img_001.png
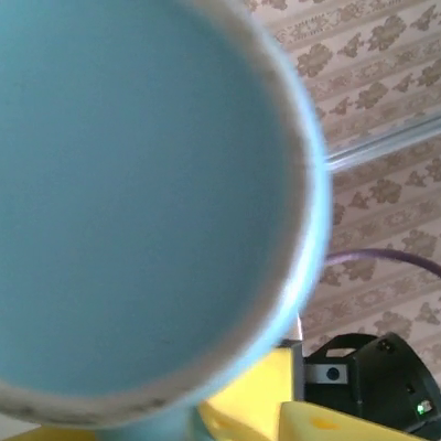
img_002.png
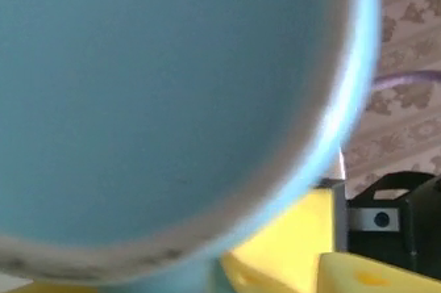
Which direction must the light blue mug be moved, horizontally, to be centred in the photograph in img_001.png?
right
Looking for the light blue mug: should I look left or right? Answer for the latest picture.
left
